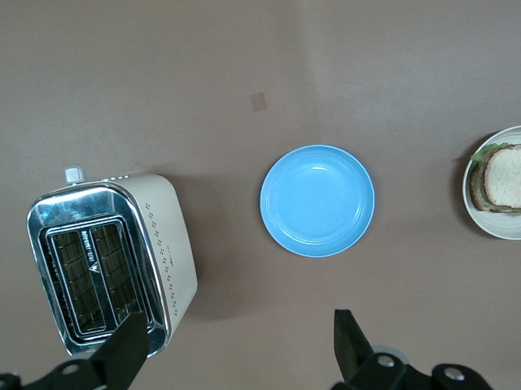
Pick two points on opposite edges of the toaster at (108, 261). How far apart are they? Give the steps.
Physical size ≈ 21.4 cm
Edges: (42, 279), (189, 241)
Size in the image = √((189 - 42)² + (279 - 241)²) = 152 px
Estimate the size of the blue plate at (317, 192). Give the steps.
Physical size ≈ 19.7 cm
Edges: (260, 201), (374, 201)
Size in the image = 374 - 260 = 114 px
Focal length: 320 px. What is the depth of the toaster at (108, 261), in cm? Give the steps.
Depth = focal length · physical size / size in the image = 320 · 21.4 / 152 = 45.1 cm
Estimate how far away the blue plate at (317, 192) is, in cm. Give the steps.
Depth = focal length · physical size / size in the image = 320 · 19.7 / 114 = 55.3 cm
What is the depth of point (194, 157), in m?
0.564
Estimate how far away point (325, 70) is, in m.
0.539
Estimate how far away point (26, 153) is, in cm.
56.9
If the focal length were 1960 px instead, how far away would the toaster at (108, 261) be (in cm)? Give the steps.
Depth = focal length · physical size / size in the image = 1960 · 21.4 / 152 = 275.9 cm
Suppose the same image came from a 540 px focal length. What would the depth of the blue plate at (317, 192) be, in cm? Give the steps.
Depth = focal length · physical size / size in the image = 540 · 19.7 / 114 = 93.3 cm
